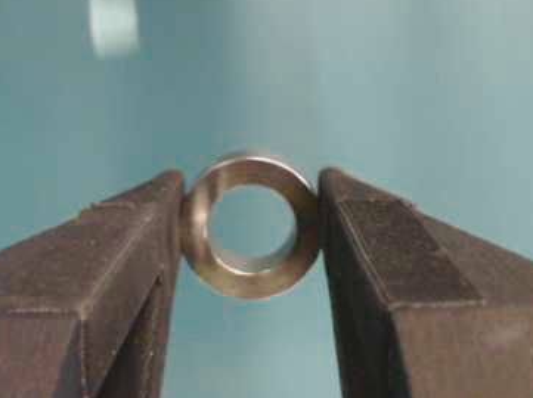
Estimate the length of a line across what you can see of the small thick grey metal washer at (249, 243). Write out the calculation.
True size ≈ 2.5 cm
Edges: (249, 152), (249, 298)
Size in pixels = 298 - 152 = 146 px
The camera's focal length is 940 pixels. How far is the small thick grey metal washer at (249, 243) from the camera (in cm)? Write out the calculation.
Depth = focal length · true size / size in pixels = 940 · 2.5 / 146 = 16.1 cm
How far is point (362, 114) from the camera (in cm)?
24.6
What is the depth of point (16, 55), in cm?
24.5
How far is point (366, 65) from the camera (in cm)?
24.8
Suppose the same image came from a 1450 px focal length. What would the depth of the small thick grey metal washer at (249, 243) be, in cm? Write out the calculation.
Depth = focal length · true size / size in pixels = 1450 · 2.5 / 146 = 24.8 cm
